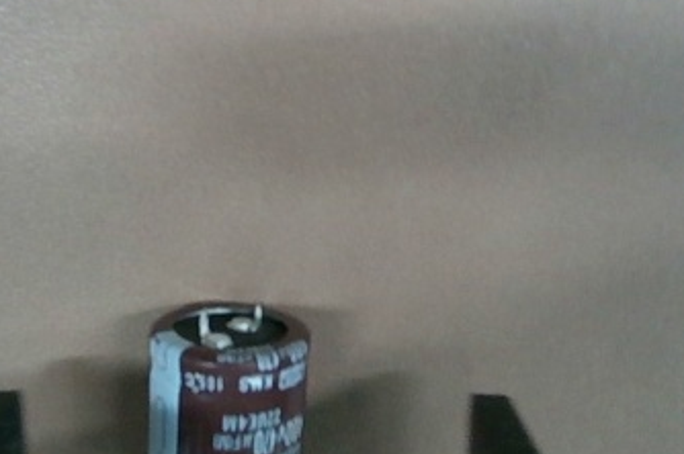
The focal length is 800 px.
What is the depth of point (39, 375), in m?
0.164
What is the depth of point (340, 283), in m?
0.165
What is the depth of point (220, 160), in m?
0.161
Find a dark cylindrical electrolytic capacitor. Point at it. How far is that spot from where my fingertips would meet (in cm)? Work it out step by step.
Where the fingertips would meet: at (245, 441), depth ≈ 16.4 cm
Dark cylindrical electrolytic capacitor: at (228, 387), depth ≈ 13.6 cm
Ahead = object depth - fingertip depth = 13.6 - 16.4 = -2.8 cm
Right of the fingertips ≈ -0.1 cm
Down from the fingertips ≈ -2.0 cm
Straight-line distance = sqrt(ahead^2 + right^2 + down^2) = sqrt((-2.8)^2 + (-0.1)^2 + (-2.0)^2) = 3.4 cm
